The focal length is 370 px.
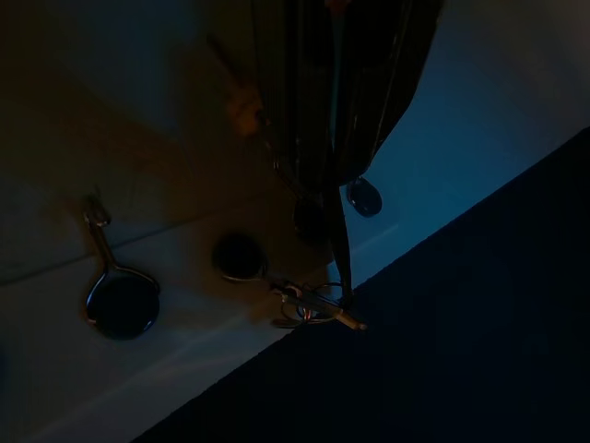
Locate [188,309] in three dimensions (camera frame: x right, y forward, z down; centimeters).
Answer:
(-3.4, 11.5, 2.6)

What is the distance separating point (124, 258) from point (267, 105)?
0.215ft

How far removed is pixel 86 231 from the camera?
4.12 inches

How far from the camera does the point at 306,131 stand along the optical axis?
0.077m

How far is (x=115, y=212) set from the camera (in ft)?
0.359

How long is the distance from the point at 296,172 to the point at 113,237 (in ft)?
0.196

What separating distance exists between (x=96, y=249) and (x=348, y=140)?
0.078 m

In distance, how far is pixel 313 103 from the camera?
2.83 inches

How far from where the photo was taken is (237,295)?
0.119 m

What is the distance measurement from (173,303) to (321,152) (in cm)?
6.7

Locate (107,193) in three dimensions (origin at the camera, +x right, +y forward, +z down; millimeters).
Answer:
(-57, 110, -10)

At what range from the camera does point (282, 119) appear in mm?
76

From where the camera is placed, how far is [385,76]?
0.223 ft

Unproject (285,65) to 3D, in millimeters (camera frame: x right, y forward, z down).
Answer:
(-2, 67, -30)

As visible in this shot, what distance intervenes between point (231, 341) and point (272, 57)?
3.40 inches

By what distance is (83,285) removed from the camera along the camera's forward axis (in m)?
0.102

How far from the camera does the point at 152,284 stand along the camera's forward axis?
110 mm
